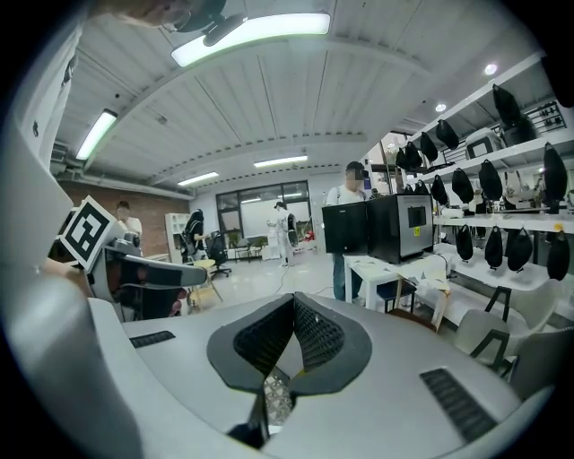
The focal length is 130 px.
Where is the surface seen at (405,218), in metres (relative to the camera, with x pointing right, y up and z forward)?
(0.723, 0.059, 0.723)

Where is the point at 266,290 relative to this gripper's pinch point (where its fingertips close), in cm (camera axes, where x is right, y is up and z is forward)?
(-44.5, -102.9, 209.1)

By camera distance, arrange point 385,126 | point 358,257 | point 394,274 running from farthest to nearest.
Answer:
point 385,126 > point 358,257 > point 394,274

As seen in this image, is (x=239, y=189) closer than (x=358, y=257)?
No

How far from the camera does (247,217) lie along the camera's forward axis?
4.51 m

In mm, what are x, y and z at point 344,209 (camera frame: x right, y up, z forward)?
(459, 161, 1153)

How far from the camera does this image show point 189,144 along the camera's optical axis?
6.516 ft

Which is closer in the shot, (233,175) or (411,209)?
(411,209)

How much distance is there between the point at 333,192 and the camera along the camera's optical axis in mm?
1359

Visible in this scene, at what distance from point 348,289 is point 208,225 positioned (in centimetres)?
493.0

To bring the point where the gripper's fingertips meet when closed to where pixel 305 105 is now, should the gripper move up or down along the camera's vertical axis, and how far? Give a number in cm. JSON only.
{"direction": "up", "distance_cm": 188.1}

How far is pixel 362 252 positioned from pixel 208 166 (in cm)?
384.4

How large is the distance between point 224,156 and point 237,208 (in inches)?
86.95

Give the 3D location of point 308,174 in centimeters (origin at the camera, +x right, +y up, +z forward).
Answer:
(49.4, 174.5, 426.2)

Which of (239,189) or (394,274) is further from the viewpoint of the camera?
(239,189)

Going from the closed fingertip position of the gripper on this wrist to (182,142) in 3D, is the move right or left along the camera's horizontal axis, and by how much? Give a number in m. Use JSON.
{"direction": "left", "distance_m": 2.051}

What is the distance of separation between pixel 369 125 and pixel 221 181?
457.6 cm

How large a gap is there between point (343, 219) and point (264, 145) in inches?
91.29

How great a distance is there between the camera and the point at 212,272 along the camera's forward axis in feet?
9.93

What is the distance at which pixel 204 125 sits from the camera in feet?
5.35

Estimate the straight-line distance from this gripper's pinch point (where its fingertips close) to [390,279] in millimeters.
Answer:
885

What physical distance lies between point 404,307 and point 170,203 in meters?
6.08

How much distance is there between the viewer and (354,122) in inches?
80.08

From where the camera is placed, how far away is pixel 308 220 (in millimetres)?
4515

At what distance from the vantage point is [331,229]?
124.2 cm

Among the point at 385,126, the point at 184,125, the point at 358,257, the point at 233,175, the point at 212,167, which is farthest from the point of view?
the point at 233,175

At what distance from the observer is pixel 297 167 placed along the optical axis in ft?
13.29
